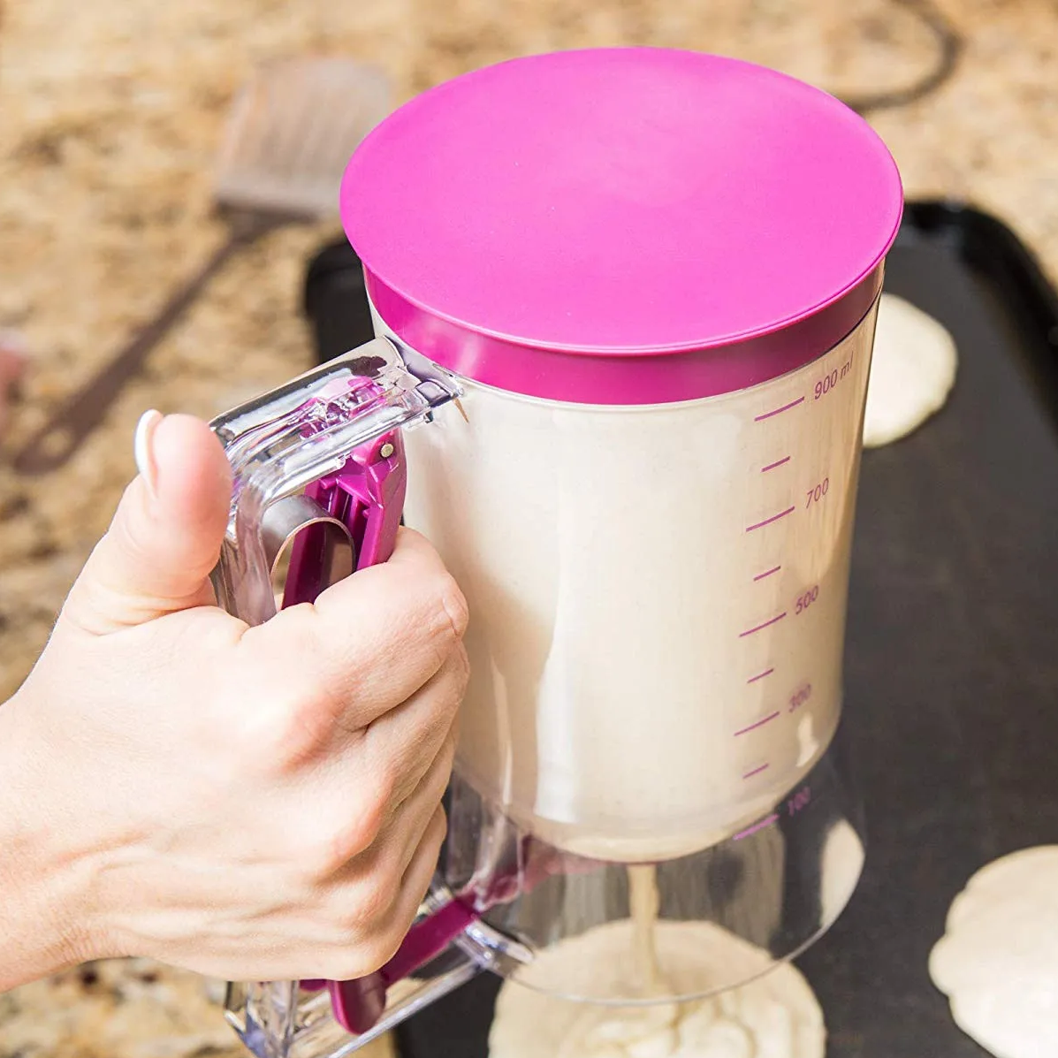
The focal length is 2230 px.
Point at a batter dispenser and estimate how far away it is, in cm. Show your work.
Location: (597, 495)
Endpoints: (557, 988), (636, 49)
Size in the image = sqrt((636 - 557)^2 + (988 - 49)^2) = 942 px
Physical size: about 21.1 cm
Distance = focal length * physical size / size in the image = 2230 * 21.1 / 942 = 50.0 cm
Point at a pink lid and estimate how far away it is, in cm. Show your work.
Location: (623, 223)
Endpoints: (345, 227), (897, 223)
Size in the image = sqrt((897 - 345)^2 + (227 - 223)^2) = 552 px
Physical size: about 12.0 cm
Distance = focal length * physical size / size in the image = 2230 * 12.0 / 552 = 48.5 cm
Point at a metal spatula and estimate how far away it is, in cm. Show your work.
Location: (253, 203)
Endpoints: (34, 474), (356, 64)
Size in the image = sqrt((356 - 34)^2 + (474 - 64)^2) = 521 px
Physical size: about 23.5 cm
Distance = focal length * physical size / size in the image = 2230 * 23.5 / 521 = 100.6 cm
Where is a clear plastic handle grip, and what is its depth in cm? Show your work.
Location: (329, 535)
Endpoints: (323, 365), (345, 1049)
Size in the image = sqrt((345 - 323)^2 + (1049 - 365)^2) = 684 px
Physical size: about 15.0 cm
Distance = focal length * physical size / size in the image = 2230 * 15.0 / 684 = 48.9 cm
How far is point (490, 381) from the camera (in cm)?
47.2
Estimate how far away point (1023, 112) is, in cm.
109.1
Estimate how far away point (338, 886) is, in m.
0.506
